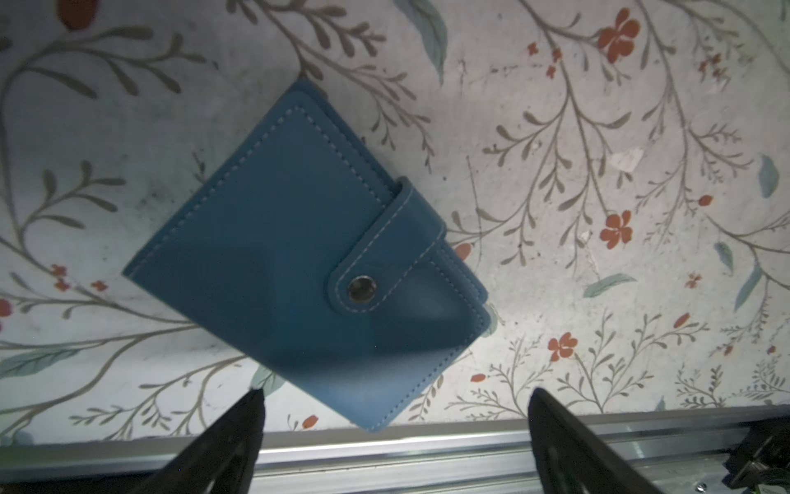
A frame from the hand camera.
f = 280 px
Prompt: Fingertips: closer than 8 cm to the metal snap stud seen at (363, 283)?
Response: Yes

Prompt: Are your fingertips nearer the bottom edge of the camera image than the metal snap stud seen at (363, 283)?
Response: Yes

